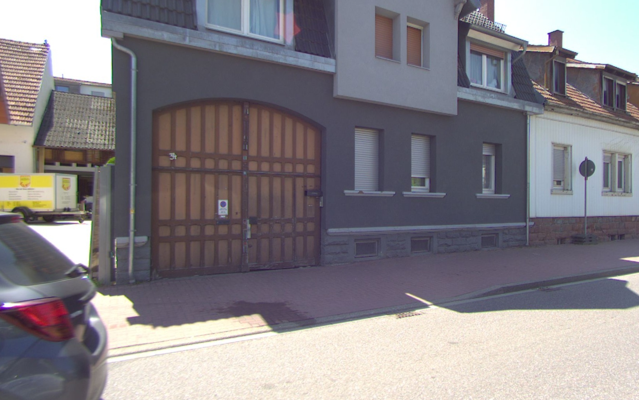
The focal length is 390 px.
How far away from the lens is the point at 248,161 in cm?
832

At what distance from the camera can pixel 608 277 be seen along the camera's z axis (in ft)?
25.7

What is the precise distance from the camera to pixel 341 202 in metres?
9.07

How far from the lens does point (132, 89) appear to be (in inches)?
277

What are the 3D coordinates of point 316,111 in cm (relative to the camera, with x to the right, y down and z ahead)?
(-6, -191, 872)

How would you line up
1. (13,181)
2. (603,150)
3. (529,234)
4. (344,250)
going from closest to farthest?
(344,250)
(529,234)
(603,150)
(13,181)

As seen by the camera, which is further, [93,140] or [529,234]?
[93,140]

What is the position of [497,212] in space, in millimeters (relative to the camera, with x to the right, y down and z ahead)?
(5520, 377, 11680)

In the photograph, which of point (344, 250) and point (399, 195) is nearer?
point (344, 250)

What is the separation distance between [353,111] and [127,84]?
474cm

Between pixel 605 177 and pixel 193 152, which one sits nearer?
pixel 193 152

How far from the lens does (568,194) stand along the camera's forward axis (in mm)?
13646

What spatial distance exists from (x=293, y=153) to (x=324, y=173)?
0.85m

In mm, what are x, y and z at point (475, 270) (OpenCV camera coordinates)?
(3250, 1415, 7864)

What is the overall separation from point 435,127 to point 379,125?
6.16ft

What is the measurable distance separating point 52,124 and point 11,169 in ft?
9.61

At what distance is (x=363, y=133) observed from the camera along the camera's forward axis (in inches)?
380

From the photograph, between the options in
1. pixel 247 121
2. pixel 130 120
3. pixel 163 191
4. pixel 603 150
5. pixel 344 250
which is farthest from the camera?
pixel 603 150

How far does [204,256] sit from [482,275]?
5538mm

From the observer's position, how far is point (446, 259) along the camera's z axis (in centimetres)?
920

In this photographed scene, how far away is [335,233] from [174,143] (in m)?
3.94

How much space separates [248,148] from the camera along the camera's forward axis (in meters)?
8.34

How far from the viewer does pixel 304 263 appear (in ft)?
29.2
